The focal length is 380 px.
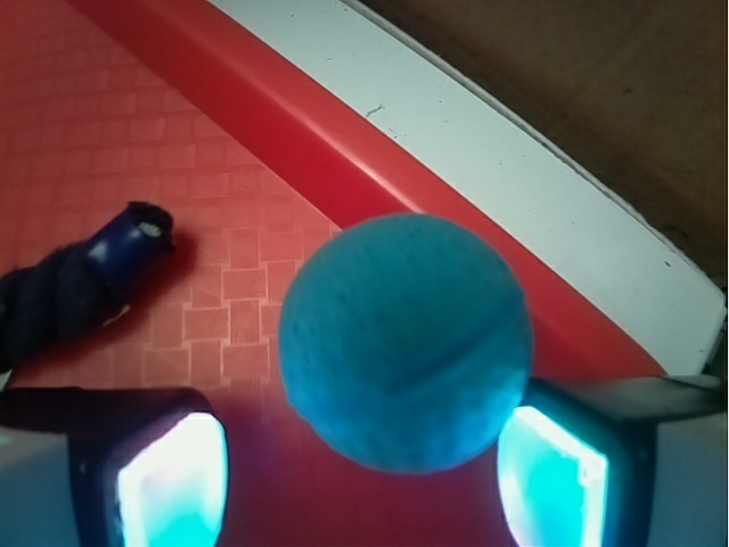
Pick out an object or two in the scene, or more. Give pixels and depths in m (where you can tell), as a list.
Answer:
- blue ball (404, 343): 0.051 m
- navy twisted rope (68, 286)

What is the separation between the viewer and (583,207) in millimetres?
100

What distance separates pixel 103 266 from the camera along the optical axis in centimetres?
6.9

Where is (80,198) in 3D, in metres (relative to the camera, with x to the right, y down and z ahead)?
(-0.064, -0.019, 0.086)

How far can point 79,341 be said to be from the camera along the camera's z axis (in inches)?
3.05

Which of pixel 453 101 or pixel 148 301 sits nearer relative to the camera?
pixel 148 301

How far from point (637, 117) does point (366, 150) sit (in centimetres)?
7.4

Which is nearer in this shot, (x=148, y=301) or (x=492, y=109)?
(x=148, y=301)

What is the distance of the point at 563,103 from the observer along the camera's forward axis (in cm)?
10.1

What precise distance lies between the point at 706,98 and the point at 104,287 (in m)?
0.136

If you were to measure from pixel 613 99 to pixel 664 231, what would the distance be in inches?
1.86

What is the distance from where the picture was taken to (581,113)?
100 mm

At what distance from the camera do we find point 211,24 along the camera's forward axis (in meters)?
0.081

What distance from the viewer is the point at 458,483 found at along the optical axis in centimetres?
7.7

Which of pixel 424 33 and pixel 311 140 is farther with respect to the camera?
pixel 424 33

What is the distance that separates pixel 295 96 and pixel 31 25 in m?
0.097

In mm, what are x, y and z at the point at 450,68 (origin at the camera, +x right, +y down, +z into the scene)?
(31, -62, 108)

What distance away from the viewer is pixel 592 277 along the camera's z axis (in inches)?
3.74
